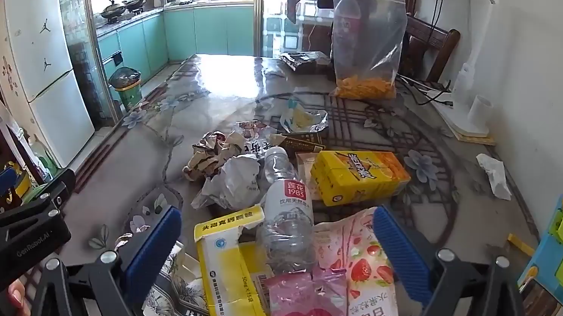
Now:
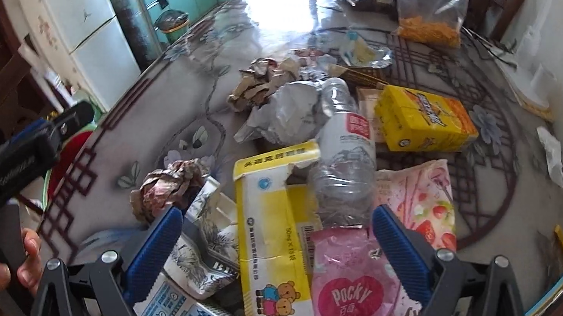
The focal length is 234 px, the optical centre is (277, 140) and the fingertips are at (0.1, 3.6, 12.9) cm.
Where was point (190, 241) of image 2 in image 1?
[165, 293]
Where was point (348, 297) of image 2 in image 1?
out of view
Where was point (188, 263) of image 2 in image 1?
[165, 311]
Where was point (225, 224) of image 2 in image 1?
[191, 278]
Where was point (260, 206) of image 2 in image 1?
[219, 261]
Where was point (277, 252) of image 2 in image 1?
[237, 297]
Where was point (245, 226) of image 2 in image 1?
[208, 278]
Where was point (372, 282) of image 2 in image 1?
[322, 313]
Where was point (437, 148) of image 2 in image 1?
[370, 197]
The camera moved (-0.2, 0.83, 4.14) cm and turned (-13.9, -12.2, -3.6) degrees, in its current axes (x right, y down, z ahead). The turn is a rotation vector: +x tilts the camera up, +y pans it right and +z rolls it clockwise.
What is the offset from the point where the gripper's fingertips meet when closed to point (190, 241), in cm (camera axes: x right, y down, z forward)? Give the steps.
Match in image 1: (165, 293)
Lens distortion: too large to triangulate
Depth by eye ≈ 15.2 cm
Right of the camera ≈ -6.4 cm
Down from the camera ≈ 7.4 cm
Offset = (right, down, depth) − fingertips = (-6.4, 7.4, 15.2) − (0.1, 3.6, 12.9) = (-6.5, 3.8, 2.3) cm
Is that point where the fingertips would close? no
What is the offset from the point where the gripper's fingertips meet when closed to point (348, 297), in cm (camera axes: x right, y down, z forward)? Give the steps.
Match in image 1: out of view, so can't triangulate
Depth by eye ≈ 12.6 cm
Right of the camera ≈ 4.8 cm
Down from the camera ≈ 10.6 cm
Offset = (right, down, depth) − fingertips = (4.8, 10.6, 12.6) − (0.1, 3.6, 12.9) = (4.7, 7.0, -0.3) cm
Is that point where the fingertips would close? no
